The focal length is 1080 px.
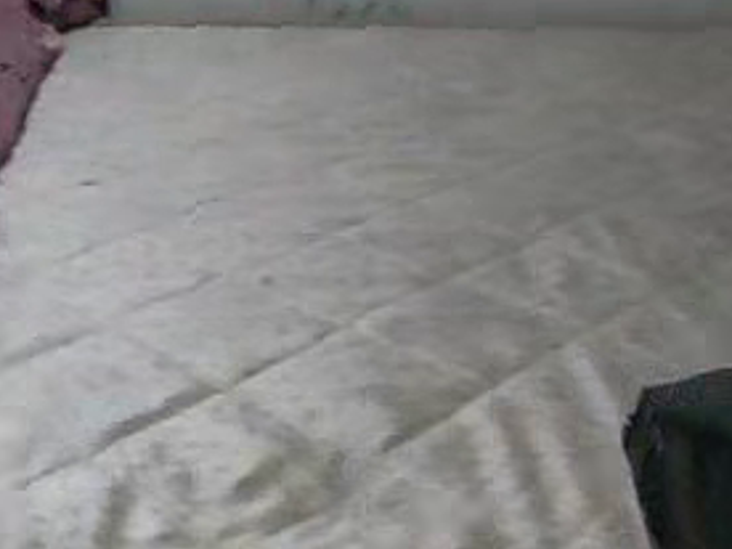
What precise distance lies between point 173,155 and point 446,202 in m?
0.221

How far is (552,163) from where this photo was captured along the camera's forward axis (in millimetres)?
889

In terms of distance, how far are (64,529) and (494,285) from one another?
0.332 m

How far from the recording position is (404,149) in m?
0.895

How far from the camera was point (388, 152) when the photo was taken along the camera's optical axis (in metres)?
0.887

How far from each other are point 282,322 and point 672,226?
12.26 inches

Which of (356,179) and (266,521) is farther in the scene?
(356,179)

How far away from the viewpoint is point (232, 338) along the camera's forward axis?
601 millimetres

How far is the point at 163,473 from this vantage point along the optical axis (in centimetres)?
48.4

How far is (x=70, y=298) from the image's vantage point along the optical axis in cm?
63.1

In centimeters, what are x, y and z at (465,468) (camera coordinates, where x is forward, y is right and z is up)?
(50.7, 4.4, -9.0)

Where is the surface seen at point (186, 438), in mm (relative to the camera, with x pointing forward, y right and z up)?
(510, -86, -79)

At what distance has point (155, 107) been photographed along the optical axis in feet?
3.153

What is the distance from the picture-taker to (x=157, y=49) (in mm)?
1137

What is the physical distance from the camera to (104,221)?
2.405 feet

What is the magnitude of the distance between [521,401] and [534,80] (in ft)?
1.931

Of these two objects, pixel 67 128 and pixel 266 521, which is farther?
pixel 67 128

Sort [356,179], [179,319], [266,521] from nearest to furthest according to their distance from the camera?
[266,521], [179,319], [356,179]

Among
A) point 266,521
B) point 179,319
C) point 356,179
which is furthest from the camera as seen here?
point 356,179

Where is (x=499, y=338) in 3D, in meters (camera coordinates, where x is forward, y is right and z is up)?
(0.624, 0.073, -0.037)

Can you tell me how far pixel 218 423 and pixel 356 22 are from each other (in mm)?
829

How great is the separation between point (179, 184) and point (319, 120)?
0.187 metres
